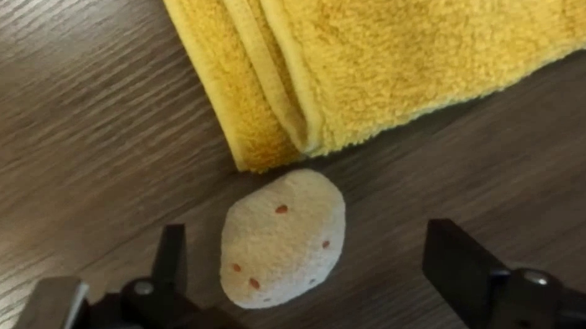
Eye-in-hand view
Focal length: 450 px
(1) Is the potato's width under 0.036 meters? Yes or no?
Solution: no
(2) How far apart are the wood-grain table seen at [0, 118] and the folded yellow towel seen at [405, 43] in real space, point to point (metres)? No need to be exact. Digits only.
Solution: 0.15
(3) distance from camera to the folded yellow towel (metres)? No need to be exact. Digits only.
Solution: 0.16
